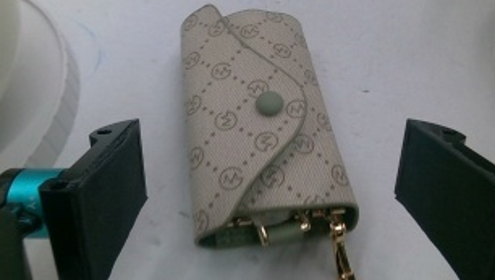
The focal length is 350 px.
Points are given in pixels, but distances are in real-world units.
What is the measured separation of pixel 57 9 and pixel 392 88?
0.191 meters

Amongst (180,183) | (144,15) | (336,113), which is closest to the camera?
(180,183)

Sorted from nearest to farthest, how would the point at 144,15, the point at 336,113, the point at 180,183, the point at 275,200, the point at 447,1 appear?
the point at 275,200 → the point at 180,183 → the point at 336,113 → the point at 144,15 → the point at 447,1

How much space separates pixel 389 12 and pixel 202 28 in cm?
12.6

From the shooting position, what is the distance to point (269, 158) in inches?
4.80

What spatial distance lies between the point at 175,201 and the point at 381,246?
0.084 m

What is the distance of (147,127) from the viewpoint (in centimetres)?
16.0

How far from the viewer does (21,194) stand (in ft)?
0.245

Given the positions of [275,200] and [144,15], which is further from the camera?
[144,15]

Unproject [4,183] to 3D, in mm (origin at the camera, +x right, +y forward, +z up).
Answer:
(-55, 77, -10)

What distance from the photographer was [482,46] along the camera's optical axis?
206 millimetres

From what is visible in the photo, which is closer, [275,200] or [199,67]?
[275,200]

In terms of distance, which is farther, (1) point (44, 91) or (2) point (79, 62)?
(2) point (79, 62)

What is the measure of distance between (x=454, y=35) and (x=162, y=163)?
185mm

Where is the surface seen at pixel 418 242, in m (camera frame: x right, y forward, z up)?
(0.068, 0.141, -0.041)

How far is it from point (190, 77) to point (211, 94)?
0.017m

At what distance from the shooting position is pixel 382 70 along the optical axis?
0.190 meters

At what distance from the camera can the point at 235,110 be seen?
0.434 ft

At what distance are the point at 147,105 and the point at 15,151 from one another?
5.8 centimetres

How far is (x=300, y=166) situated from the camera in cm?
12.6

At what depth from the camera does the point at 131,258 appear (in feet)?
0.426

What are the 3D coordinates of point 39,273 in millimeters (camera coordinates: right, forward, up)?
(-73, 121, -46)

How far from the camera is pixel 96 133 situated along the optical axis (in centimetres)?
9.7
